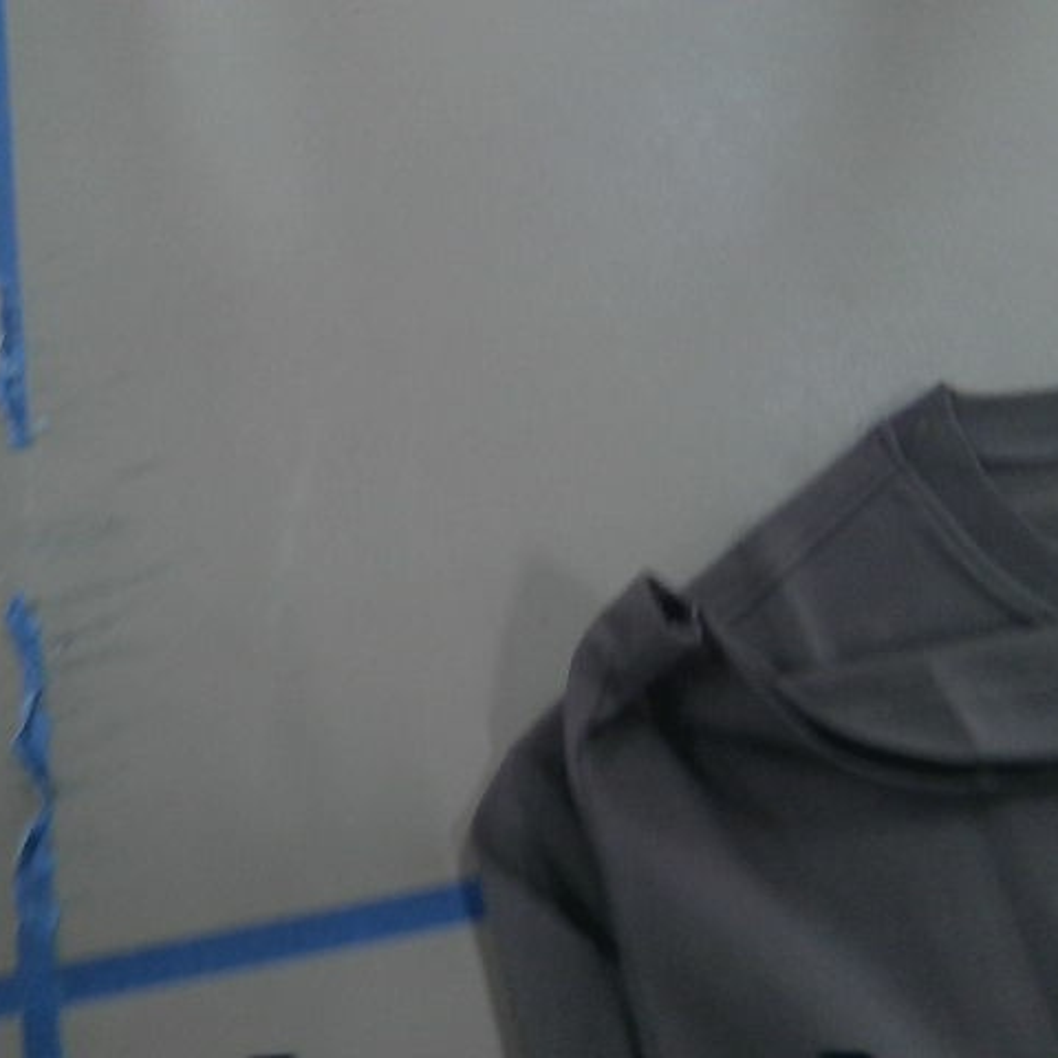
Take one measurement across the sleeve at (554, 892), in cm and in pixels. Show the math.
True span ≈ 2.7 cm
Edge pixels: (488, 908), (597, 883)
Span in the image = √((597 - 488)² + (908 - 883)²) = 112 px
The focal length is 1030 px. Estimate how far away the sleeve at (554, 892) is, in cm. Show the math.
Depth = focal length × true span / span in the image = 1030 × 2.7 / 112 = 24.8 cm
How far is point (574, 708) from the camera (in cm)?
26.2
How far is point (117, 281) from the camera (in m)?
0.31
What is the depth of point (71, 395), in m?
0.30
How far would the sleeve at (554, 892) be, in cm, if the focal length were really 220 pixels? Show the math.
Depth = focal length × true span / span in the image = 220 × 2.7 / 112 = 5.3 cm
